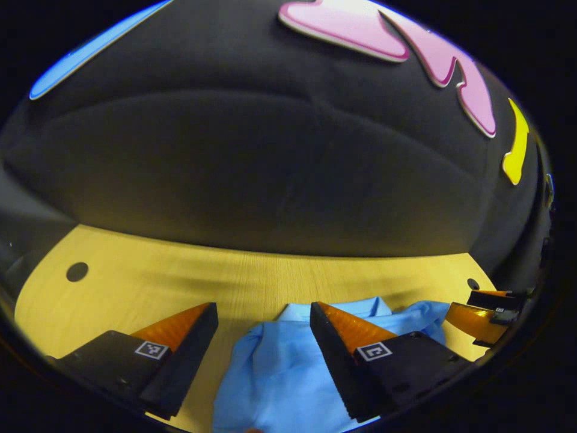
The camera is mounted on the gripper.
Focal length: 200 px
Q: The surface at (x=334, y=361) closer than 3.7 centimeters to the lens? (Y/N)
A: N
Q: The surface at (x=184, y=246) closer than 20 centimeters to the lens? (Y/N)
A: N
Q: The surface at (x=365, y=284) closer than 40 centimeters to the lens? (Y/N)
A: Y
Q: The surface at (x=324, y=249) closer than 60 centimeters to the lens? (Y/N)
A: Y
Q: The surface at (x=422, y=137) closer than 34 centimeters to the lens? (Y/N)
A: Y
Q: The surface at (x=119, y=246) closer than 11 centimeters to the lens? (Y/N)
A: N
